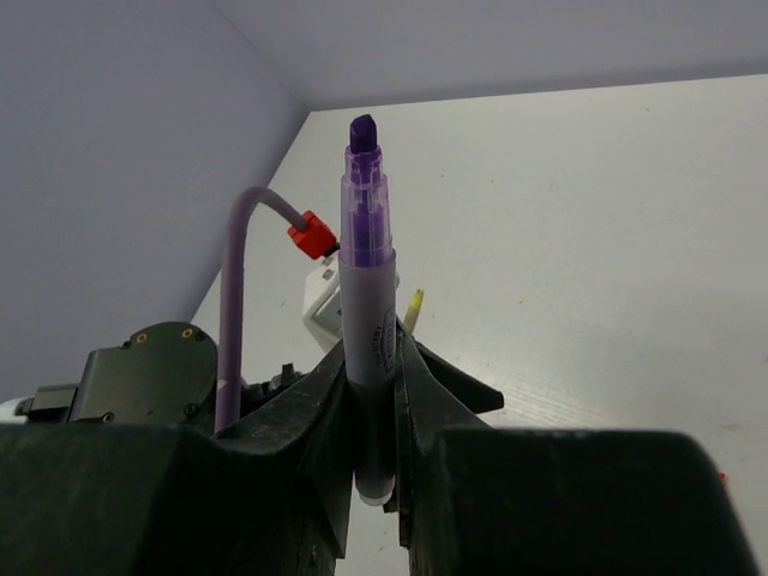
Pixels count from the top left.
Prompt: Estimate the grey-purple pen's real width, not how big it looks in the image. (in inches) Number only.
Response: 0.4

